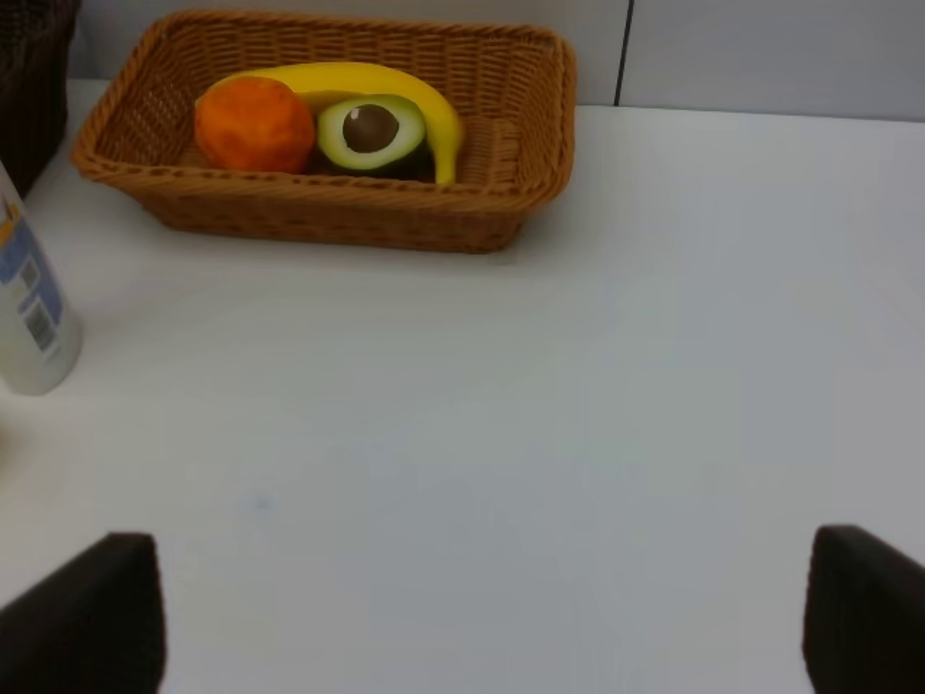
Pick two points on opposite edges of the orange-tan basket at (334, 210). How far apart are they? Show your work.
Actual size: about 30.1 cm
Edges: (87, 117), (574, 144)
Size in the image = sqrt((574 - 87)^2 + (144 - 117)^2) = 488 px
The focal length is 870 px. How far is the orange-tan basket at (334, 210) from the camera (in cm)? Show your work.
Depth = focal length * actual size / size in the image = 870 * 30.1 / 488 = 53.7 cm
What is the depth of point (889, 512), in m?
0.432
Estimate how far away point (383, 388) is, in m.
0.486
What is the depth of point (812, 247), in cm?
56.7
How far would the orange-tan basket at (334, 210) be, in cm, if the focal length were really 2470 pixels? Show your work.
Depth = focal length * actual size / size in the image = 2470 * 30.1 / 488 = 152.4 cm
